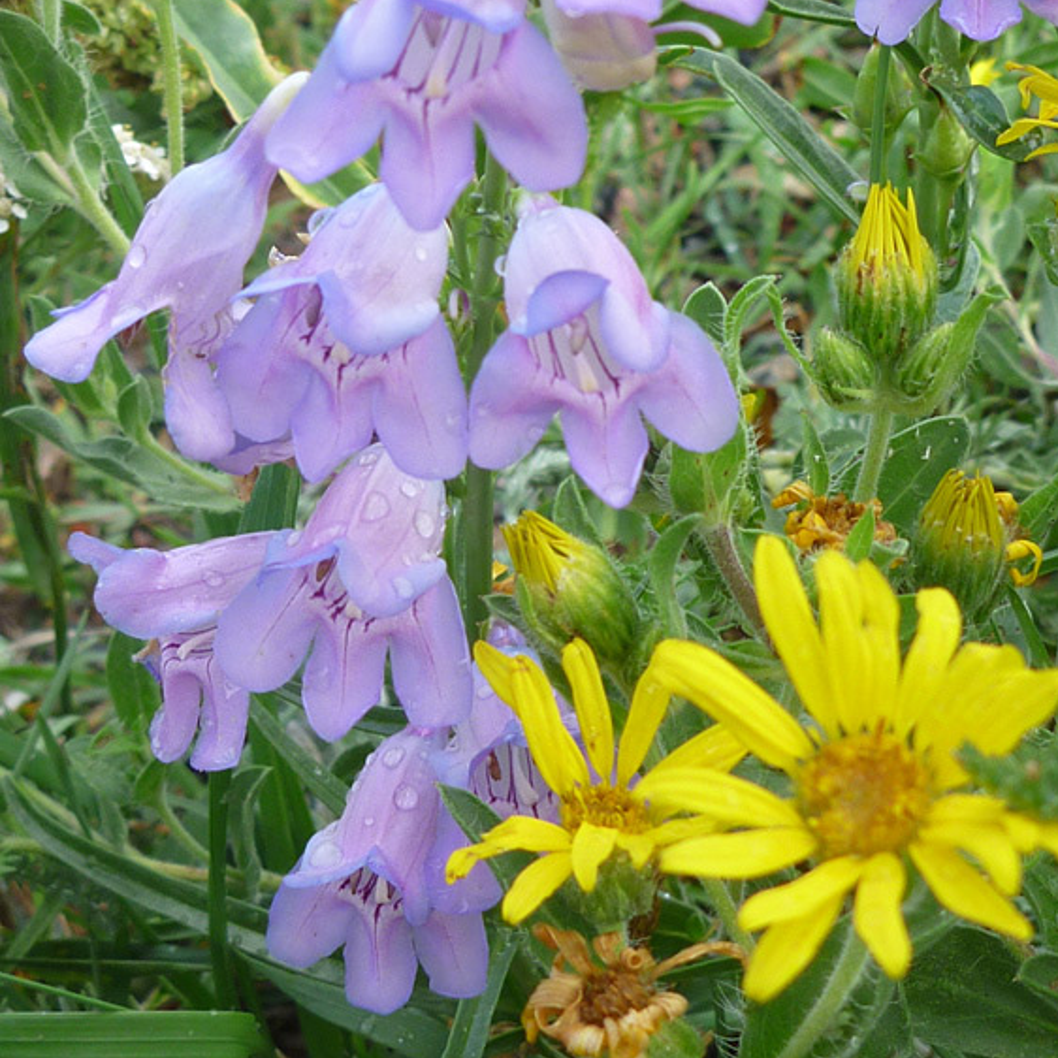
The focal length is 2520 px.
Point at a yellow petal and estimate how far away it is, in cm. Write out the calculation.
Location: (793, 627)
Edges: (763, 535), (829, 733)
Apparent size = √((829 - 763)² + (733 - 535)²) = 209 px
Physical size ≈ 1.8 cm
Depth = focal length · physical size / apparent size = 2520 · 1.8 / 209 = 21.7 cm
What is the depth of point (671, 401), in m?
0.238
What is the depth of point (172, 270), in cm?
25.8
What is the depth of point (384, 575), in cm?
25.0
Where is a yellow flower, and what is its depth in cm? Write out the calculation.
Location: (861, 769)
Edges: (849, 561), (887, 972)
Apparent size = √((887 - 849)² + (972 - 561)²) = 413 px
Physical size ≈ 3.5 cm
Depth = focal length · physical size / apparent size = 2520 · 3.5 / 413 = 21.4 cm
